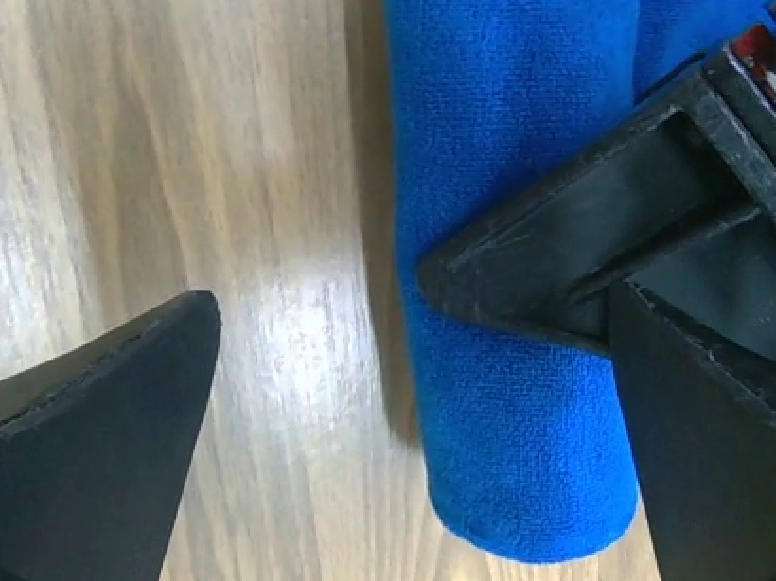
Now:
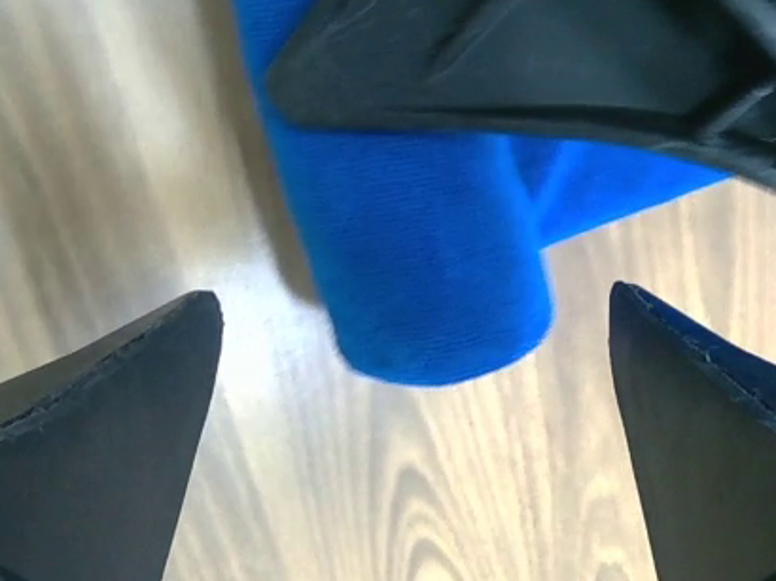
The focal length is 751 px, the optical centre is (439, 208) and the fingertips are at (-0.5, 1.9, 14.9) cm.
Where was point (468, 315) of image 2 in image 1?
[566, 505]
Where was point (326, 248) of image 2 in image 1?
[444, 420]
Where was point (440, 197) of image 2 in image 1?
[557, 399]
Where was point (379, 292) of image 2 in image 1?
[489, 470]
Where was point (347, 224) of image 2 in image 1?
[468, 405]
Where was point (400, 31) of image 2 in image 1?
[547, 261]
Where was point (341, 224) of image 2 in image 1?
[463, 404]
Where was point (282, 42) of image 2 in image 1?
[438, 244]
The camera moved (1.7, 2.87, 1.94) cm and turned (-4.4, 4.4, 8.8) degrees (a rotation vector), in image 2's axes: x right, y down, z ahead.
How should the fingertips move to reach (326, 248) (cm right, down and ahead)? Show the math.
Match in image 1: (444, 420)
Lens distortion: small
Without the rotation = (444, 420) rotated by (4.4, -4.4, -8.8) degrees = (414, 360)
Disparity in y = 360 − 248 = 112 px
Pixels from centre = 360 − 208 = 152 px
Depth = (focal length × move down − pixels from centre × move ahead) / disparity = (751 × 2.87 − 152 × 1.94) / 112 = (2155.37 − 294.88) / 112 = 1860.49 / 112 = 16.6 cm
Right of the camera = (x − centre x) × depth / focal length = (326 − 439) × 16.6 / 751 = -2.5 cm
Down from the camera = (y − centre y) × depth / focal length = (248 − 208) × 16.6 / 751 = 0.9 cm
Offset = (right, down, depth) − fingertips = (-2.5, 0.9, 16.6) − (-0.5, 1.9, 14.9) = (-2.0, -1.0, 1.7) cm
Between the fingers? no
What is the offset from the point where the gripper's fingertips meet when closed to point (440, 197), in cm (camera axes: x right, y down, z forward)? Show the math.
Match in image 1: (557, 399)
Lens distortion: small
Without the rotation = (557, 399) rotated by (4.4, -4.4, -8.8) degrees = (520, 322)
Disparity in y = 322 − 197 = 125 px
Pixels from centre = 322 − 208 = 114 px
Depth = (focal length × move down − pixels from centre × move ahead) / disparity = (751 × 2.87 − 114 × 1.94) / 125 = (2155.37 − 221.16) / 125 = 1934.21 / 125 = 15.5 cm
Right of the camera = (x − centre x) × depth / focal length = (440 − 439) × 15.5 / 751 = 0.0 cm
Down from the camera = (y − centre y) × depth / focal length = (197 − 208) × 15.5 / 751 = -0.2 cm
Offset = (right, down, depth) − fingertips = (0.0, -0.2, 15.5) − (-0.5, 1.9, 14.9) = (0.5, -2.1, 0.6) cm
Between the fingers? no
